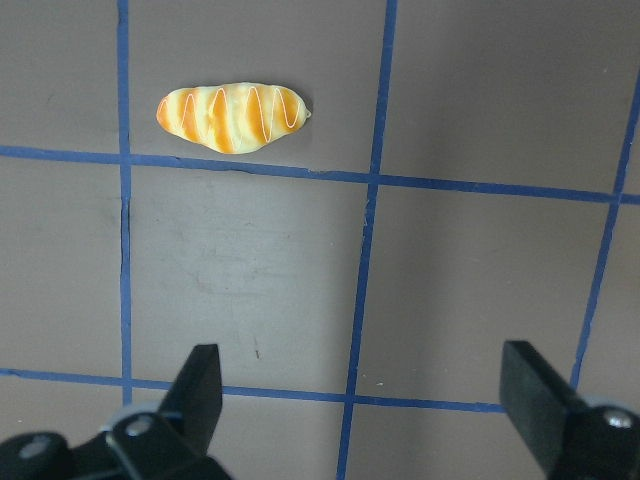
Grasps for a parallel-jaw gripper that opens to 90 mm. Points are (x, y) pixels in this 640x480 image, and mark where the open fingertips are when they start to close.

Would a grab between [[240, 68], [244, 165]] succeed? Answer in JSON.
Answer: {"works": true}

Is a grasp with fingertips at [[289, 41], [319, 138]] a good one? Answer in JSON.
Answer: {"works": false, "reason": "slips"}

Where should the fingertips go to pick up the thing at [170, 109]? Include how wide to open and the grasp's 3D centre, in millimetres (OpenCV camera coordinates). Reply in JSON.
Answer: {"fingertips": [[228, 74], [239, 164]], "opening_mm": 81, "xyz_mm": [-87, -110, 433]}

